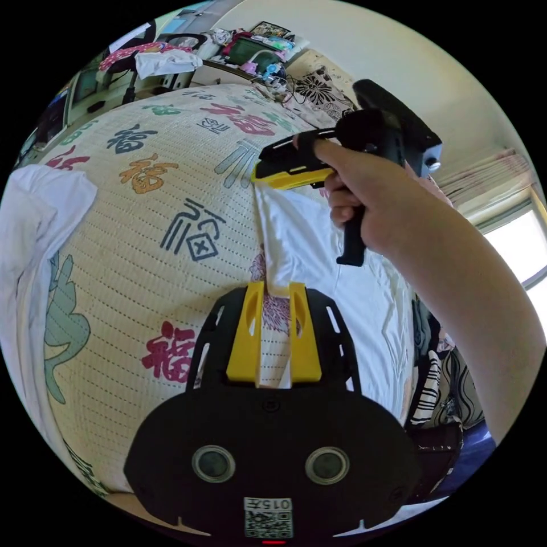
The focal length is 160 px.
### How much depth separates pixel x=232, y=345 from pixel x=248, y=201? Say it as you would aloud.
thirteen centimetres

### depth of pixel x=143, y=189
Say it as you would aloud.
twelve centimetres

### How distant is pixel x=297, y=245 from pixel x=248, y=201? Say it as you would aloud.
nine centimetres

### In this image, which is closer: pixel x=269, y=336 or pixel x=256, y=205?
pixel x=269, y=336

